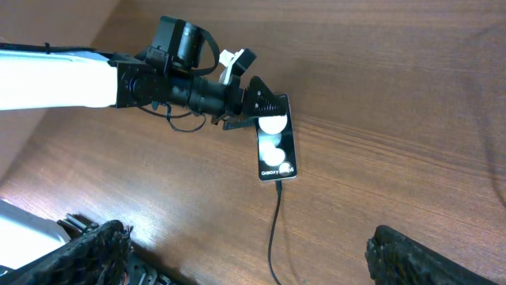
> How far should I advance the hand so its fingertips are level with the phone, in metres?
0.379
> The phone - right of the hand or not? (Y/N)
Y.
